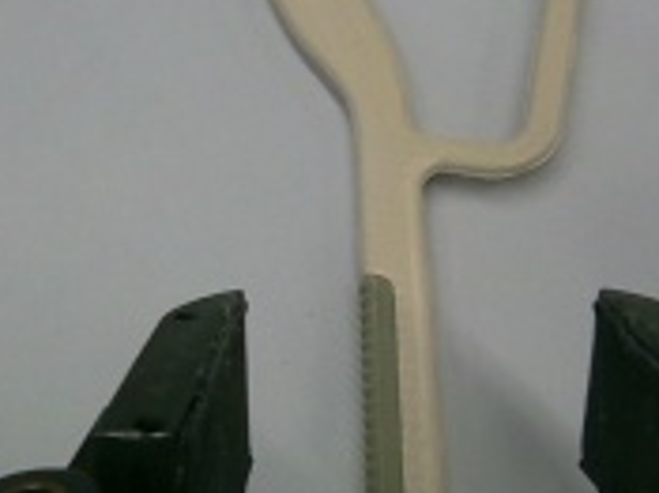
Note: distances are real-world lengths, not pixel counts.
The Euclidean distance from pixel (175, 385) to pixel (201, 370) measures 0.4 centimeters.
Measured from the camera, pixel (43, 13) is 17.6 centimeters away.
The z-distance from the camera to pixel (653, 223) is 14.0 centimeters.
Of pixel (201, 370) and pixel (495, 129), the one with the larger depth is pixel (495, 129).
The z-distance from the camera to pixel (457, 129) is 15.3 centimeters.
The range from the camera to pixel (438, 306) is 13.6 centimeters.
The range from the camera to pixel (175, 385) is 7.7 centimeters.
